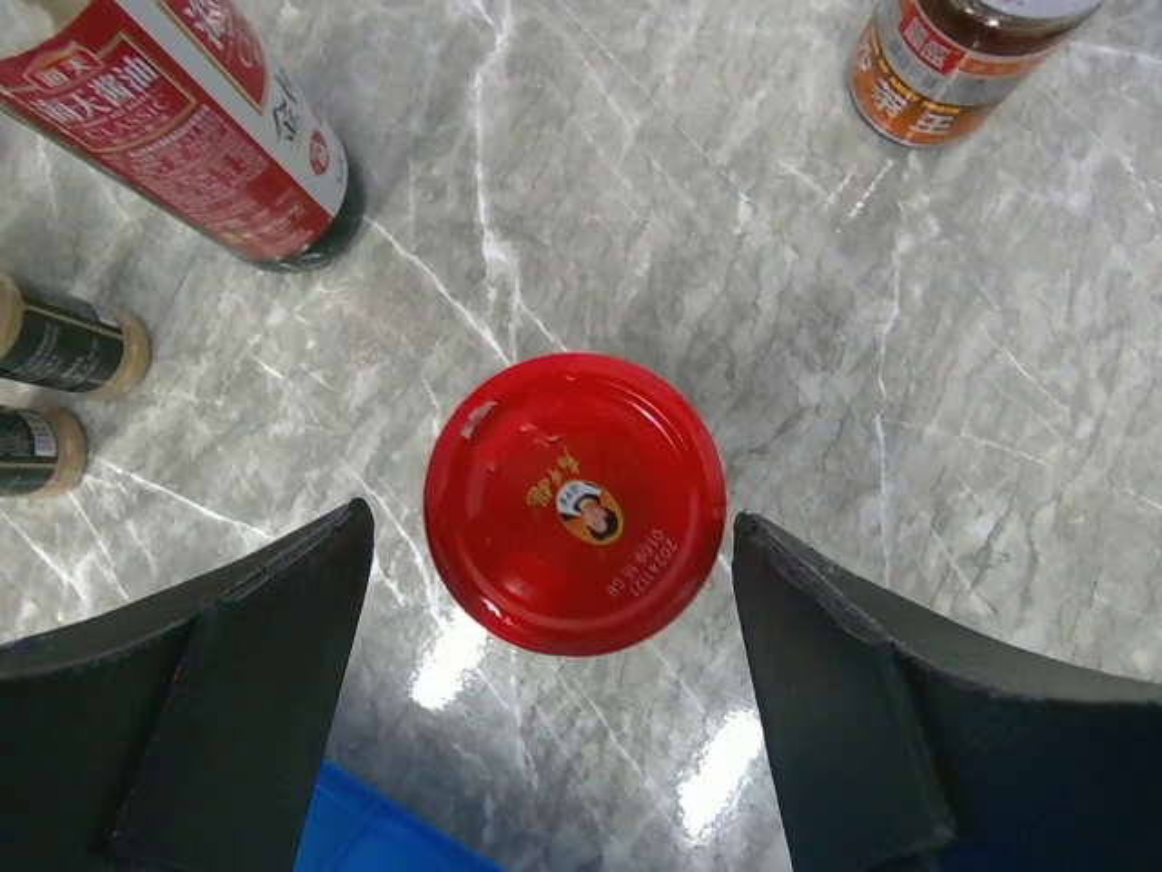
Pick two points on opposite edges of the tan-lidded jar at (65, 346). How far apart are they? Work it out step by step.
Real size ≈ 3.4 cm
Opposite edges: (53, 387), (80, 300)
Size in pixels = sqrt((80 - 53)^2 + (387 - 300)^2) = 91 px
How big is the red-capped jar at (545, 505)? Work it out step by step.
Real size ≈ 6.4 cm
Opposite edges: (425, 505), (725, 505)
Size in pixels = 725 - 425 = 300 px
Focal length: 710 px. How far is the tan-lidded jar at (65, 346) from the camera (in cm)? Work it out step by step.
Distance from the camera = focal length * real size / size in pixels = 710 * 3.4 / 91 = 26.5 cm
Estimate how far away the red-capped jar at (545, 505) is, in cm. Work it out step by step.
Distance from the camera = focal length * real size / size in pixels = 710 * 6.4 / 300 = 15.1 cm
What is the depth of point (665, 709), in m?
0.279
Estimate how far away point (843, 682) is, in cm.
8.7
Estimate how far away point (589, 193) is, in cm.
29.7
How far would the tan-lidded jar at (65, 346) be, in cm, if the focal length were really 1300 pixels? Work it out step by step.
Distance from the camera = focal length * real size / size in pixels = 1300 * 3.4 / 91 = 48.6 cm
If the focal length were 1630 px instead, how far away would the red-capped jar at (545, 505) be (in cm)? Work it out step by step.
Distance from the camera = focal length * real size / size in pixels = 1630 * 6.4 / 300 = 34.8 cm
